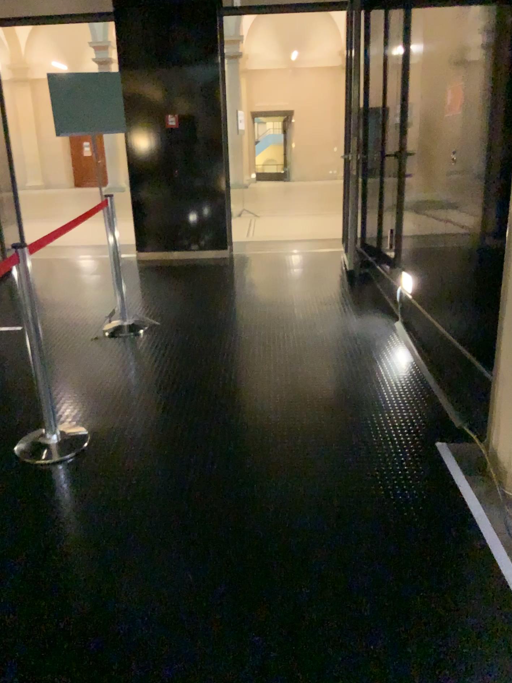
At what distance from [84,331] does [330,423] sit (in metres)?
2.32

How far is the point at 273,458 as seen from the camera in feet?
9.08

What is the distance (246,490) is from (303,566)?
0.51 metres

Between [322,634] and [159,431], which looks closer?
[322,634]

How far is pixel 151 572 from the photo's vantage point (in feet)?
6.85

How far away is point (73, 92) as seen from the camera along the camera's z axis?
12.9 feet

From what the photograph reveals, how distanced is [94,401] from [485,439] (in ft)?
6.90

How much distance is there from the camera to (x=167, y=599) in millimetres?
1974

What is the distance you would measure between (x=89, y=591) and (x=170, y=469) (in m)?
0.75

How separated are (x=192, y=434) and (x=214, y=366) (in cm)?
89

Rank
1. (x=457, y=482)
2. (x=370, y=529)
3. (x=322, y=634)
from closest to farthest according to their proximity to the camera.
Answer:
1. (x=322, y=634)
2. (x=370, y=529)
3. (x=457, y=482)

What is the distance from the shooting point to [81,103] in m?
3.95

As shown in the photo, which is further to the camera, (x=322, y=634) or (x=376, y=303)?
(x=376, y=303)

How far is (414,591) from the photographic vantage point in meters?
1.98

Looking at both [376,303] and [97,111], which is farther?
[376,303]

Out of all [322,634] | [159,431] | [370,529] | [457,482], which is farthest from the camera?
[159,431]

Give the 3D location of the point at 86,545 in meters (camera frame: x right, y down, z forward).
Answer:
(-0.65, 0.78, 2.24)

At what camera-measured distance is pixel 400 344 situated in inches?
160

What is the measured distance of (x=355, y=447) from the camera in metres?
2.82

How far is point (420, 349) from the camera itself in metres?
3.89

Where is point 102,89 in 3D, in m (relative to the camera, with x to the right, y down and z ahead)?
(-1.05, -1.73, 3.97)

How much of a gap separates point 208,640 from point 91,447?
53.8 inches

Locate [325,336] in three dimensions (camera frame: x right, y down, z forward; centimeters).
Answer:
(51, -4, 427)
